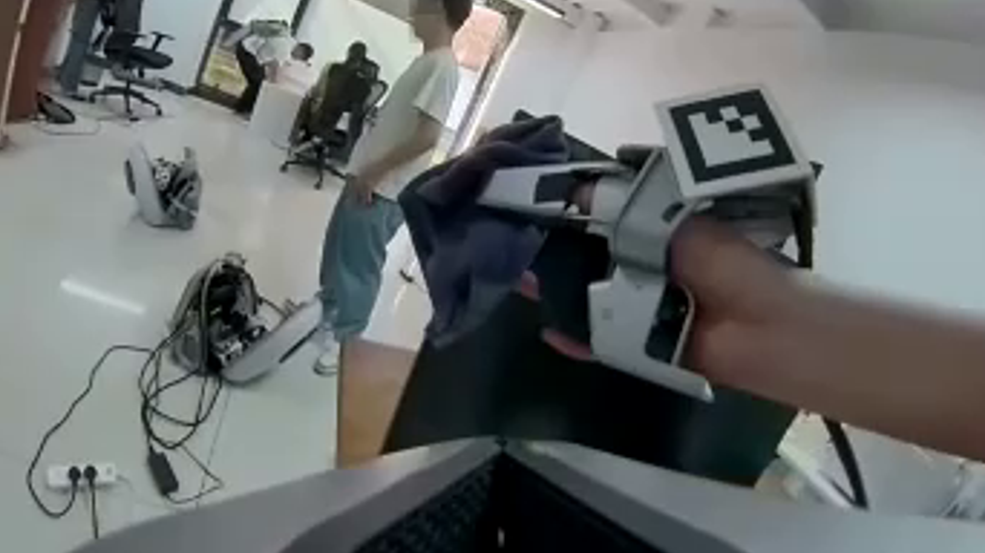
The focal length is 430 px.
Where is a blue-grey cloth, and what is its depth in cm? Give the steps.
Pixel: (479, 252)
Edge pixels: (452, 160), (522, 276)
Size in the image = √((522 - 452)² + (276 - 160)²) = 135 px
True size ≈ 8.9 cm
Distance from the camera = focal length × true size / size in the image = 430 × 8.9 / 135 = 28.3 cm
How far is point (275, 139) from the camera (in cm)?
426.6
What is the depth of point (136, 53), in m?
3.163
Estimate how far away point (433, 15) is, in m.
1.453
